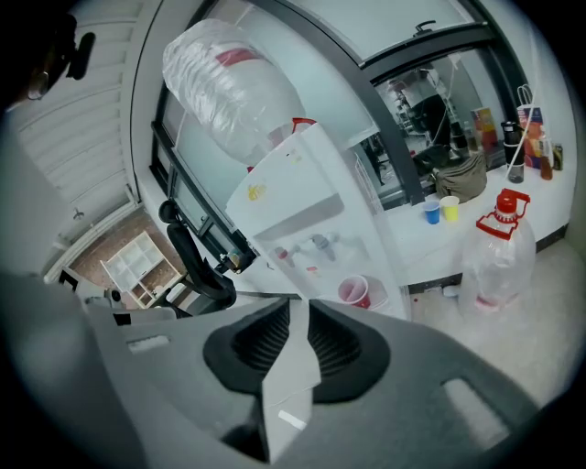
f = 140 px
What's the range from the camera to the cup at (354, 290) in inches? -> 11.9 inches
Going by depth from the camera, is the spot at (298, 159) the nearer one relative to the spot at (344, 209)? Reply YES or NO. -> YES
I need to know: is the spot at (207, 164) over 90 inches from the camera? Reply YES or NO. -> NO
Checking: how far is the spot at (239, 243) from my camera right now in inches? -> 62.1 inches
